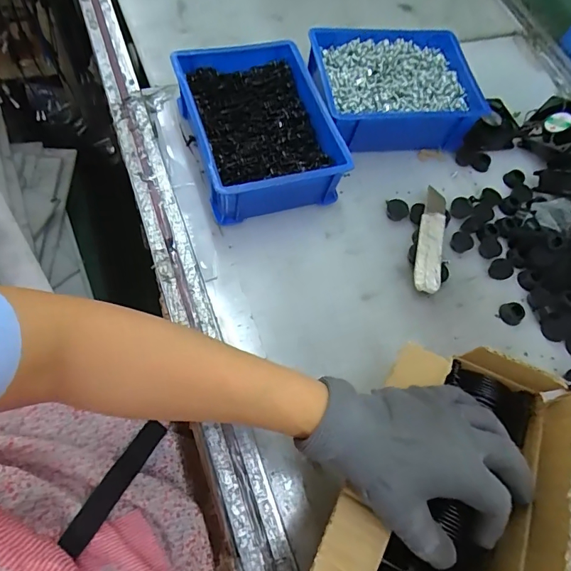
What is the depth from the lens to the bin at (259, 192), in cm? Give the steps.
Edges: (237, 46), (290, 209)
Actual size across the view ~ 19.2 cm
Size in the image = sqrt((290 - 237)**2 + (209 - 46)**2) = 171 px
Focal length ~ 430 px
Distance = focal length * actual size / size in the image = 430 * 19.2 / 171 = 48.3 cm
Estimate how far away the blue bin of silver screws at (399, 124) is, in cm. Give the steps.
Edges: (318, 89), (480, 89)
Actual size across the view ~ 20.4 cm
Size in the image = 480 - 318 = 162 px
Distance = focal length * actual size / size in the image = 430 * 20.4 / 162 = 54.1 cm
